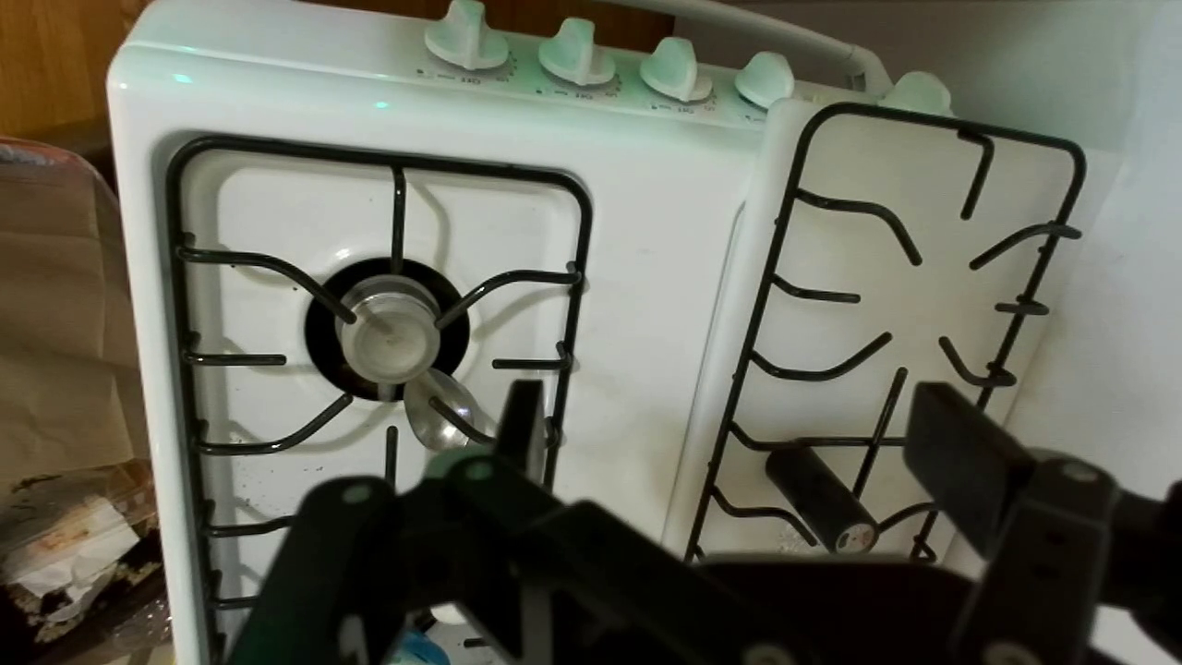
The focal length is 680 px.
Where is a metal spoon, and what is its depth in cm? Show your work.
Pixel: (449, 421)
Edge pixels: (415, 434), (473, 397)
Size in the image = sqrt((473 - 415)^2 + (434 - 397)^2) = 69 px
True size: about 4.4 cm
Distance = focal length * true size / size in the image = 680 * 4.4 / 69 = 43.4 cm
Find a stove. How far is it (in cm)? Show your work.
Pixel: (445, 195)
Edge pixels: (138, 336), (1066, 223)
Size in the image = sqrt((1066 - 138)^2 + (336 - 223)^2) = 935 px
True size: about 59.0 cm
Distance = focal length * true size / size in the image = 680 * 59.0 / 935 = 42.9 cm
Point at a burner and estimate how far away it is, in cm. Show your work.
Pixel: (404, 298)
Edge pixels: (315, 363), (456, 290)
Size in the image = sqrt((456 - 315)^2 + (363 - 290)^2) = 159 px
True size: about 10.0 cm
Distance = focal length * true size / size in the image = 680 * 10.0 / 159 = 42.8 cm
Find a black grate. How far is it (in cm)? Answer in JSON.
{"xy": [974, 132], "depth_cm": 42.4}
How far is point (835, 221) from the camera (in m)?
0.437
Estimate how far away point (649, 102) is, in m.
0.434
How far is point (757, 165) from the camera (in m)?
0.432
